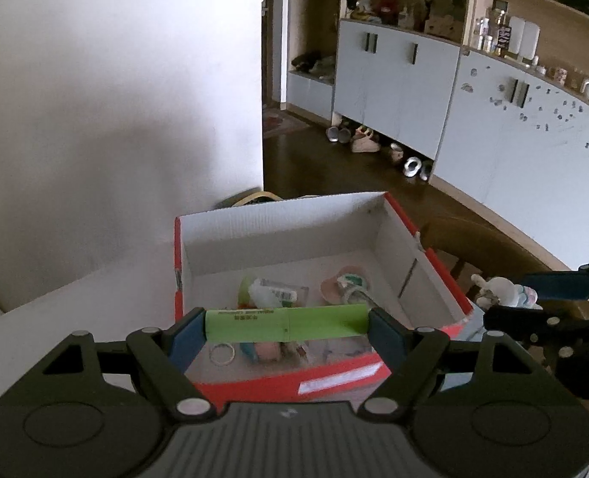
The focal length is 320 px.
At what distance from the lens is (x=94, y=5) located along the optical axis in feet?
1.898

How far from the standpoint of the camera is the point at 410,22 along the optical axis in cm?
181.9

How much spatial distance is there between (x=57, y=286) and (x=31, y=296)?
5.02 inches

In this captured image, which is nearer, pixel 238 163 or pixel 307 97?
pixel 238 163

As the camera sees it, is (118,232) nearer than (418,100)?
Yes

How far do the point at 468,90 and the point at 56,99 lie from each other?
76.34 inches

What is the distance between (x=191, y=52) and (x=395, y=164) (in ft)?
5.614

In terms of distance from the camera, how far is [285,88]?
9.100 feet

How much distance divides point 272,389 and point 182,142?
1.008m

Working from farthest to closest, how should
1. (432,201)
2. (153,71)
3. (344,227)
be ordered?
(432,201)
(153,71)
(344,227)

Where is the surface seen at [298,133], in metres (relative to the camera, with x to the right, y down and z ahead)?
(0.038, -0.864, 2.536)

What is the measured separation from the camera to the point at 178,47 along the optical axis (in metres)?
0.835

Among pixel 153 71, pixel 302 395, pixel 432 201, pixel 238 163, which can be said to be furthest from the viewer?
pixel 432 201

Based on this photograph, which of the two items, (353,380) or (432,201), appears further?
(432,201)

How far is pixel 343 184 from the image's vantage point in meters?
2.005

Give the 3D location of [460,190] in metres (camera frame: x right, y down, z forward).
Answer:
(1.072, -0.312, 1.859)

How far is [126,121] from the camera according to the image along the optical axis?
871 millimetres

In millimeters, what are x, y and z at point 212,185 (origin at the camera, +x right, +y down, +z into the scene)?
(-331, -215, 1254)

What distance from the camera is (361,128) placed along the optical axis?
7.726ft

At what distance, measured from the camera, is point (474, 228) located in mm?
497

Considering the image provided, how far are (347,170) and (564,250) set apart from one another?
5.019 feet

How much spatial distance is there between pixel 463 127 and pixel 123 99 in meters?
1.760

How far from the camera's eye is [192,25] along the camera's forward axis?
0.814m
